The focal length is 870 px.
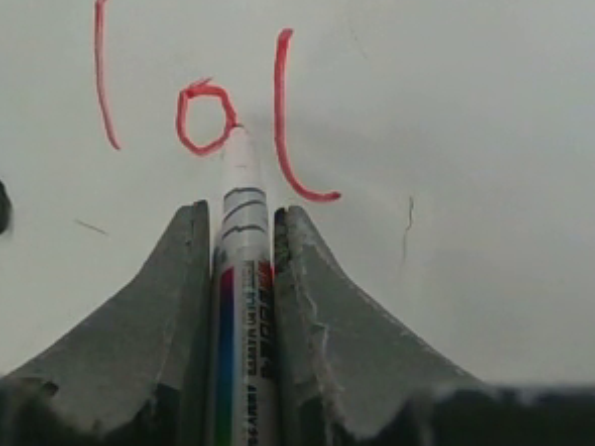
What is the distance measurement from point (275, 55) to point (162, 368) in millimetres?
125

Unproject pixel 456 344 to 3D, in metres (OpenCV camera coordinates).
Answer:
(0.038, 0.028, 0.216)

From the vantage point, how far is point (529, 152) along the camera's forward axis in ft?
0.60

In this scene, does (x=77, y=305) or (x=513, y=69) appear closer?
(x=513, y=69)

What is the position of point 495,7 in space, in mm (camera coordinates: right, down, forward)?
(39, -43, 172)

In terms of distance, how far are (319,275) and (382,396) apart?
3.7 cm

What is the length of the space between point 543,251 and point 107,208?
114 mm

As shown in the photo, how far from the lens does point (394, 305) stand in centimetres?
21.7

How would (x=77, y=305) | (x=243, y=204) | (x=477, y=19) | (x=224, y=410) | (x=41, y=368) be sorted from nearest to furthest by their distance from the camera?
(x=41, y=368) → (x=224, y=410) → (x=243, y=204) → (x=477, y=19) → (x=77, y=305)

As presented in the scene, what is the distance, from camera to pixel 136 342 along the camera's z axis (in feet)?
0.29

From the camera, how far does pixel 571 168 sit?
18.3 centimetres

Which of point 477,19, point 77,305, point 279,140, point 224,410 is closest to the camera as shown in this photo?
point 224,410

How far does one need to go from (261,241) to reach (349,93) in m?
0.07

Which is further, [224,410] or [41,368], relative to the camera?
[224,410]

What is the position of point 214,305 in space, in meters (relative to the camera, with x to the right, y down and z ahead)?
(-0.012, 0.011, 0.123)

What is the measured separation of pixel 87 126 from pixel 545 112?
116 millimetres

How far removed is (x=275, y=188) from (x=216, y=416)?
4.49 inches

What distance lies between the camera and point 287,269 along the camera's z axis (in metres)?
0.12

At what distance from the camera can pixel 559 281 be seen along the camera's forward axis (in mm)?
196

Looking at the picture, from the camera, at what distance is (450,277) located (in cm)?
20.7

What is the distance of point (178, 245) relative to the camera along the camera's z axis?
0.12 metres

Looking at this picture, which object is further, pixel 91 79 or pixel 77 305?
pixel 77 305

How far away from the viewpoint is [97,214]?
24.0 cm
